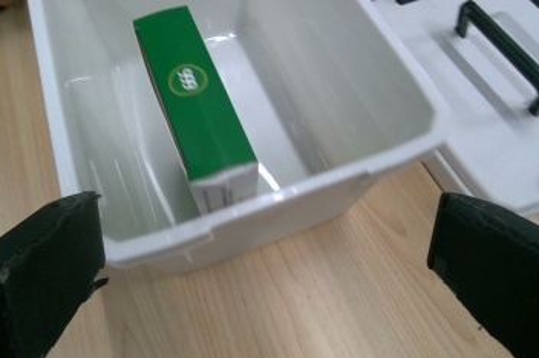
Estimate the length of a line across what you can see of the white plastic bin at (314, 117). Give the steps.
True span ≈ 18.1 cm
Edges: (51, 136), (441, 136)
Span in the image = 441 - 51 = 390 px
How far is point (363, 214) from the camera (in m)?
0.267
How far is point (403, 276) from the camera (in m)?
0.248
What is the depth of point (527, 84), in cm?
28.1
